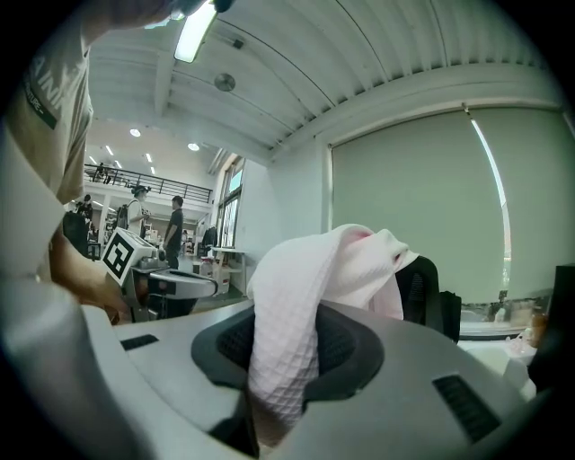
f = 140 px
Of the spot at pixel (286, 141) and the spot at pixel (234, 257), the one farther from the camera is the spot at pixel (234, 257).
In terms of distance to the camera, between the spot at pixel (222, 201) and the spot at pixel (256, 246) the larger belongs to the spot at pixel (222, 201).
The distance between the lens and the spot at pixel (190, 287) is 0.17 m.
As far as I can tell, the spot at pixel (319, 192) is 1.53 m from the camera.
A straight line from the spot at pixel (234, 257) to the spot at pixel (367, 130) would be 2.78 m long.
The spot at pixel (256, 246) and the spot at pixel (319, 192) are 1.49 m apart.
The camera's distance to the spot at pixel (367, 130) comes out to 1.27 m.
Straight-line distance, the spot at pixel (190, 287) to the spot at pixel (222, 201): 6.44 m.
